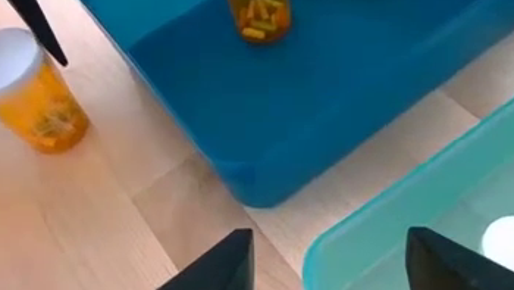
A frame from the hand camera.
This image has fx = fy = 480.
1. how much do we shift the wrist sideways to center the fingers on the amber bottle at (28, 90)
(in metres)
0.153 metres left
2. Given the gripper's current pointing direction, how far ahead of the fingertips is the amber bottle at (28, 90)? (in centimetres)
Around 16.0 centimetres
